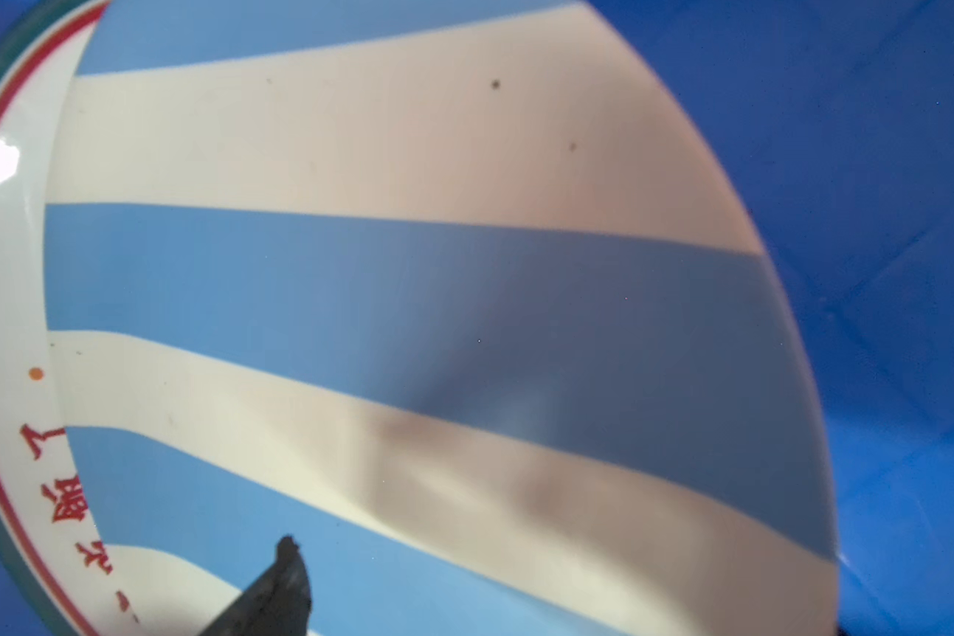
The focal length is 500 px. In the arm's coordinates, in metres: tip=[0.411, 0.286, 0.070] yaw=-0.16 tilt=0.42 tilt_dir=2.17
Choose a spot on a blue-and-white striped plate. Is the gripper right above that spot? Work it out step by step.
Blue-and-white striped plate: at (423, 284)
Spot straight below the gripper: (515, 576)
Gap right in the image ≈ -0.017 m
Gap up in the image ≈ 0.052 m
Image right, in the arm's axes = (cos(yaw), sin(yaw)) = (cos(-0.16), sin(-0.16)) = (0.987, -0.159)
Image up, in the arm's axes = (-sin(yaw), cos(yaw)) = (0.159, 0.987)
Move = gap right × image right + gap up × image up = -0.017 × (0.987, -0.159) + 0.052 × (0.159, 0.987) = (-0.009, 0.054) m
New position = tip + move = (0.411, 0.286) + (-0.009, 0.054) = (0.402, 0.340) m
Distance to move = √((-0.009)² + 0.054²) = 0.055 m
Lined up (within 0.02 m)? 0.055 ≥ 0.02, so no
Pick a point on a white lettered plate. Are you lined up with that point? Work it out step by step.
White lettered plate: at (4, 313)
Spot straight below the gripper: (515, 576)
Gap right in the image ≈ -0.162 m
Gap up in the image ≈ 0.036 m
Image right, in the arm's axes = (cos(yaw), sin(yaw)) = (cos(-0.16), sin(-0.16)) = (0.987, -0.159)
Image up, in the arm's axes = (-sin(yaw), cos(yaw)) = (0.159, 0.987)
Move = gap right × image right + gap up × image up = -0.162 × (0.987, -0.159) + 0.036 × (0.159, 0.987) = (-0.154, 0.061) m
New position = tip + move = (0.411, 0.286) + (-0.154, 0.061) = (0.257, 0.347) m
Distance to move = √((-0.154)² + 0.061²) = 0.166 m
Lined up (within 0.02 m)? 0.166 ≥ 0.02, so no
